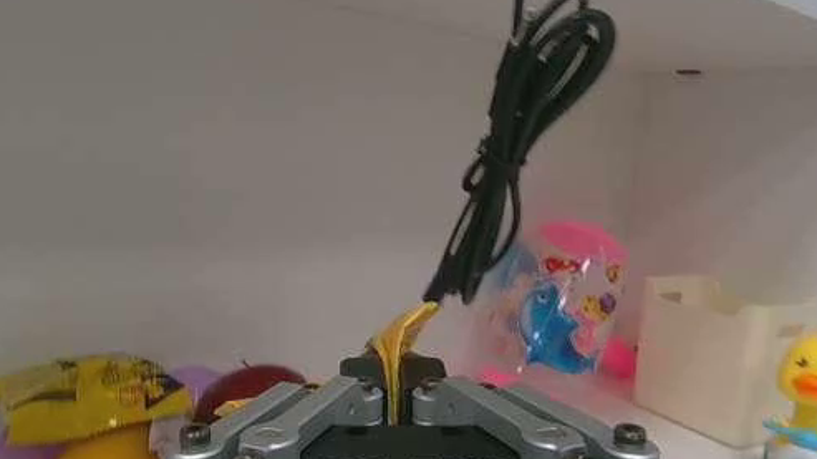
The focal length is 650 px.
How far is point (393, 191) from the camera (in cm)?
54.1
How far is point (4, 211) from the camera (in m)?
0.387
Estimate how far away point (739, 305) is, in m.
0.625
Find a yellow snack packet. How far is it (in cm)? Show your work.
Location: (87, 396)
Opposite edges: (4, 414), (168, 375)
Span in pixels = √((168 − 4)² + (414 − 375)²) = 169 px
True span ≈ 8.1 cm
Depth = focal length × true span / span in pixels = 650 × 8.1 / 169 = 31.2 cm
